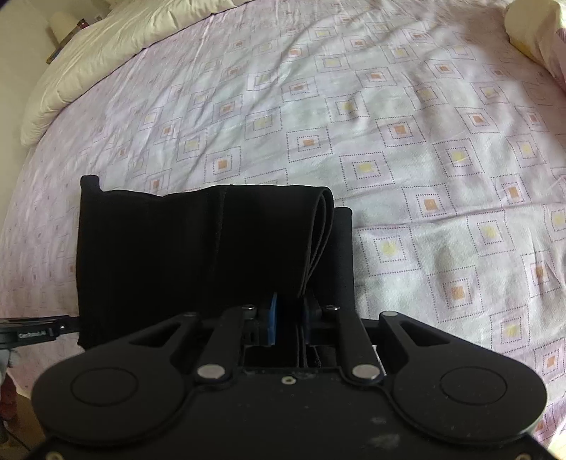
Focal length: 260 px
Find the pants. Give the pixel, then the depth in m. Don't guess: give 'n/a' if it isn't shown. [198, 255], 0.170 meters
Find the distance between point [259, 113] and the camera. Give it in m. Approximately 0.279 meters
nearer the camera? point [107, 138] or point [268, 173] Point [268, 173]
Distance from camera to the bed sheet near [389, 124]: does it exceed 0.56 meters? Write 1 for yes and 0 for no. Don't guess: give 'n/a' if it isn't shown. 0
